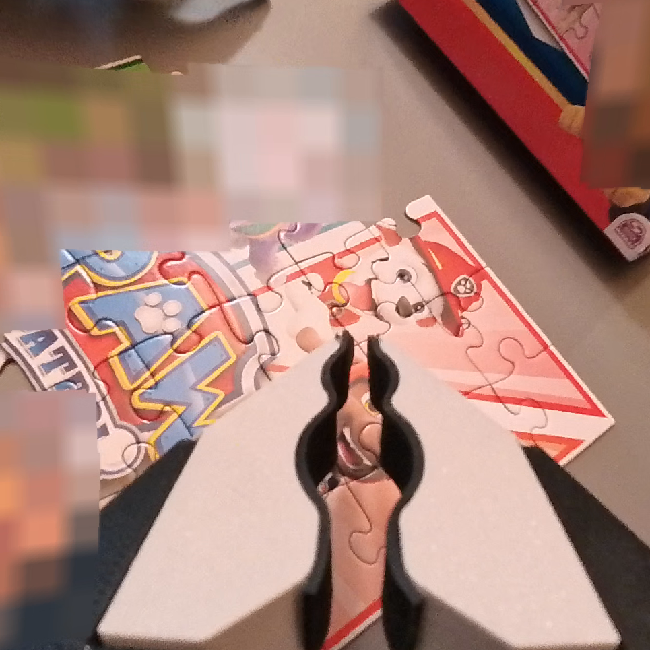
The distance of the assembled puzzle located at (506, 349) from the surface at (180, 455) is about 6 inches.
The assembled puzzle located at (506, 349) is more remote from the camera than the surface at (628, 640) by 6 inches.
Seen from the camera, the surface at (527, 572) lies at a depth of 3 inches.
The extra depth of the surface at (496, 76) over the surface at (517, 485) is 6 inches.
The surface at (403, 611) has a depth from the camera of 3 inches.
In the comparison between the surface at (180, 455) and the surface at (495, 646), the closer to the camera is the surface at (495, 646).
The distance of the surface at (403, 611) from the surface at (628, 640) is about 1 inch.
